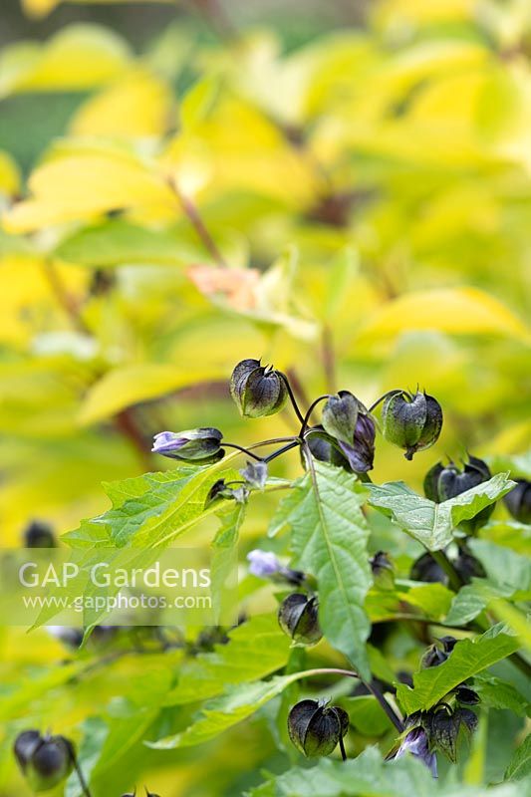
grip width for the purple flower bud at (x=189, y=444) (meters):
0.013
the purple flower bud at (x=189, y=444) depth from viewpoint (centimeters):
60.4
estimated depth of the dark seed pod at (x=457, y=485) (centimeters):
64.1
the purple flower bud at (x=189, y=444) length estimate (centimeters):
2.7
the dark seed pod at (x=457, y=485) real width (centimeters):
2.7
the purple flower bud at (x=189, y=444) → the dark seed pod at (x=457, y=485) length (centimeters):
12.2
